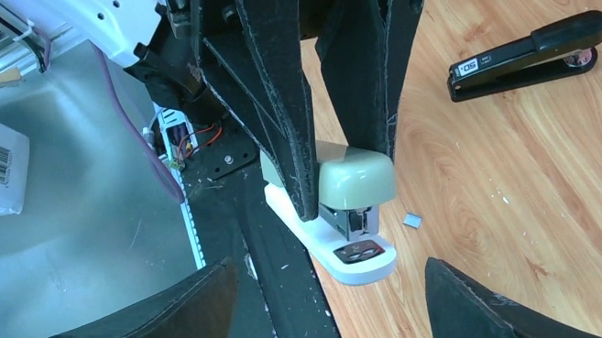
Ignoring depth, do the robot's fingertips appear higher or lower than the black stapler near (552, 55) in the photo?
Lower
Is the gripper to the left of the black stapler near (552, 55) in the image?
Yes
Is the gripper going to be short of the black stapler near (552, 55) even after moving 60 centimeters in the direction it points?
No
